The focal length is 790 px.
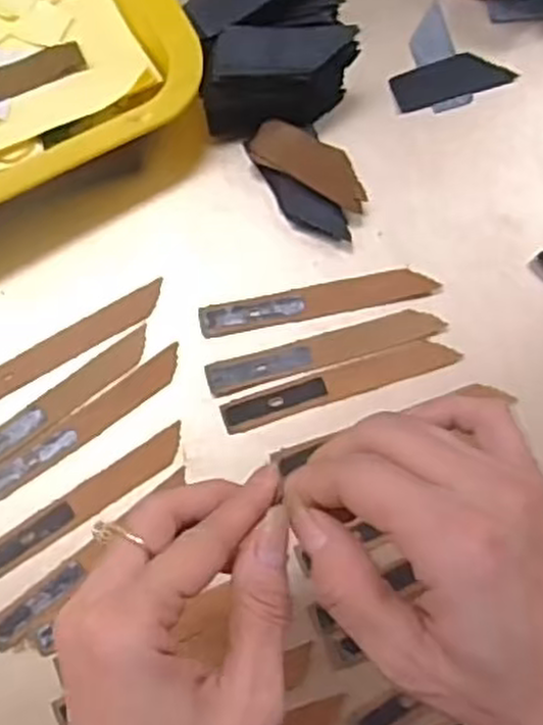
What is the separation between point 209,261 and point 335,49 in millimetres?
125

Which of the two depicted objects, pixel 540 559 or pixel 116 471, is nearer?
pixel 540 559

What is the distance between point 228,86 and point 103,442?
0.20 meters

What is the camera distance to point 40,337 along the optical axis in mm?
421

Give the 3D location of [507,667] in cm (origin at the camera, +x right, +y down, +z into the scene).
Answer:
(6.5, 8.4, 22.8)

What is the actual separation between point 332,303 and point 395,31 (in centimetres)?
16.4

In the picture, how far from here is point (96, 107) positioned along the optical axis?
411 mm

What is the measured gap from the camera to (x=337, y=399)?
0.41 meters

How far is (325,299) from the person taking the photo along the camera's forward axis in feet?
1.40

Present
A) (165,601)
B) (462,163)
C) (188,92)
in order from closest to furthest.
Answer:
1. (165,601)
2. (188,92)
3. (462,163)

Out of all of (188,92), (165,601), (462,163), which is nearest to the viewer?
(165,601)

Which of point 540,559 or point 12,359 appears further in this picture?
point 12,359

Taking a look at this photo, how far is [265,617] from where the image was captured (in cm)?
24.8

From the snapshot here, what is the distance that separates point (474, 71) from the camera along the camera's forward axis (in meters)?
0.45

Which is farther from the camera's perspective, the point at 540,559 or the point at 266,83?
the point at 266,83

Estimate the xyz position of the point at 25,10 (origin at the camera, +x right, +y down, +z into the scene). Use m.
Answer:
(-0.137, -0.196, 0.423)

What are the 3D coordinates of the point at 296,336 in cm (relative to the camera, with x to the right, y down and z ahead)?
(1.2, -1.4, 42.1)

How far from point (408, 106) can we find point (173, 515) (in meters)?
0.29

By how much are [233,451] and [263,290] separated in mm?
88

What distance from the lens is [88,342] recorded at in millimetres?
420

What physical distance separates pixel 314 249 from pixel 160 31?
138mm

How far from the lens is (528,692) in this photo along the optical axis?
0.23 m

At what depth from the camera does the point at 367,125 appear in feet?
1.47
